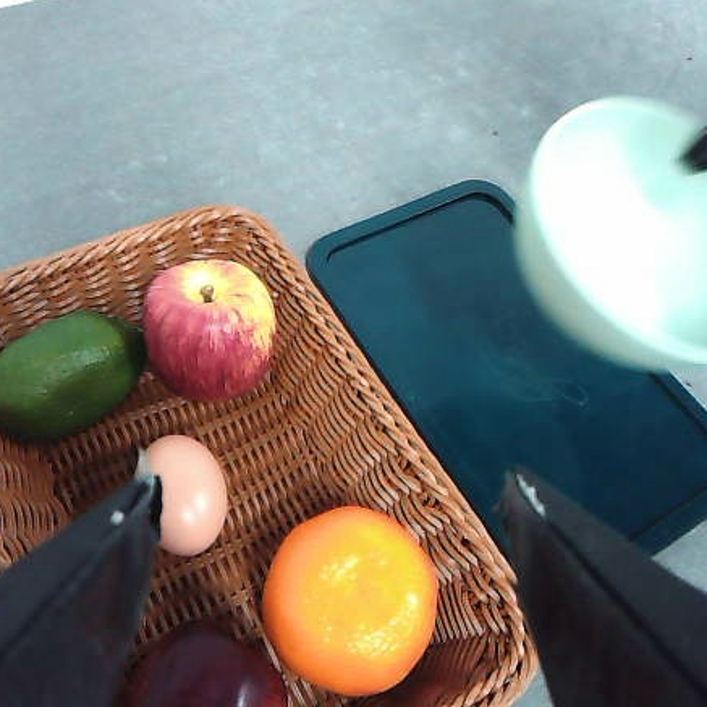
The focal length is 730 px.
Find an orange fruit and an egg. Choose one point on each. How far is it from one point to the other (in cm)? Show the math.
Orange fruit: pixel (348, 602), depth ≈ 30.9 cm
Egg: pixel (194, 497), depth ≈ 34.8 cm
Difference in the image plane ≈ 8.0 cm
Depth difference = 34.8 - 30.9 = 3.9 cm
Total distance = sqrt(difference in the image plane^2 + depth difference^2) = sqrt(8.0^2 + 3.9^2) = 8.9 cm
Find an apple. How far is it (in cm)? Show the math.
Position in the image: (209, 314)
Edges: (208, 259), (208, 400)
Span in the image = 400 - 259 = 141 px
Real span ≈ 7.5 cm
Depth = focal length * real span / span in the image = 730 * 7.5 / 141 = 38.8 cm
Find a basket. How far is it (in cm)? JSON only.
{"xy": [316, 440], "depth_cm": 40.8}
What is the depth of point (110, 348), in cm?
37.8
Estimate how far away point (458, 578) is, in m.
0.34
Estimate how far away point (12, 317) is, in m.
0.40
